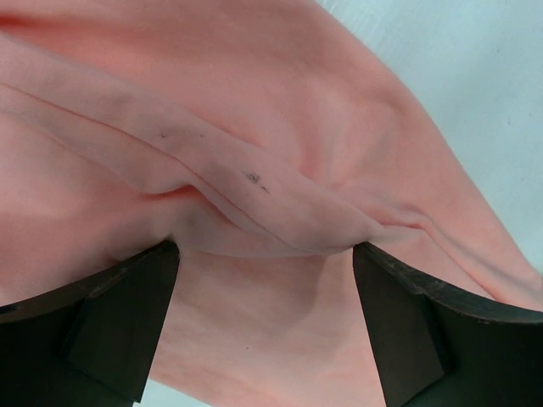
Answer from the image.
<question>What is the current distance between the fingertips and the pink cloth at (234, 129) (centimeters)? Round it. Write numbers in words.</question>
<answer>Five centimetres</answer>
